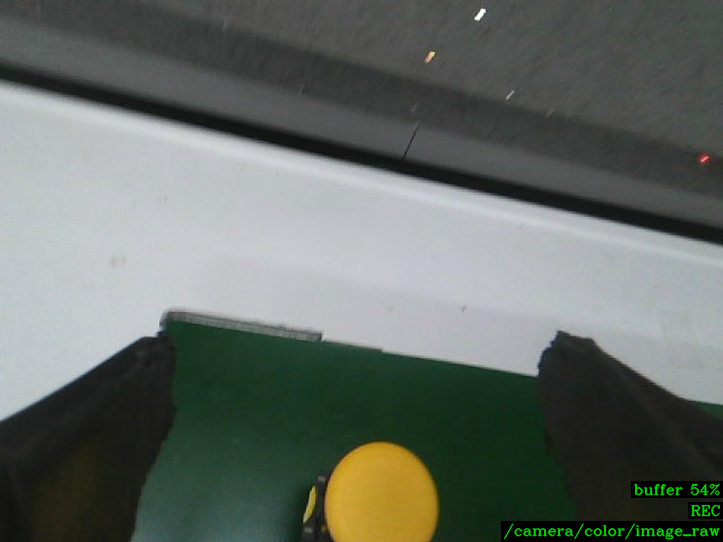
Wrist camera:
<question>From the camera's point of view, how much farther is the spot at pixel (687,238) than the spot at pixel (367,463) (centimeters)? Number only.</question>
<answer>27</answer>
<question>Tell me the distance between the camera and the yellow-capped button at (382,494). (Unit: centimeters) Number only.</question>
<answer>20</answer>
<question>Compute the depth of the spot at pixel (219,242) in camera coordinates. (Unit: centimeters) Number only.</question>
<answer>37</answer>
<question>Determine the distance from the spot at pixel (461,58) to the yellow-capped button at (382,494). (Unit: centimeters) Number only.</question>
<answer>26</answer>
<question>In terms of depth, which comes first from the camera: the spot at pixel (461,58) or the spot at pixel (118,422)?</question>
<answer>spot at pixel (118,422)</answer>
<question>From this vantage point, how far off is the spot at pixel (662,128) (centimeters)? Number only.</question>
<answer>38</answer>
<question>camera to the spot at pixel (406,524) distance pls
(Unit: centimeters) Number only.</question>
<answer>19</answer>
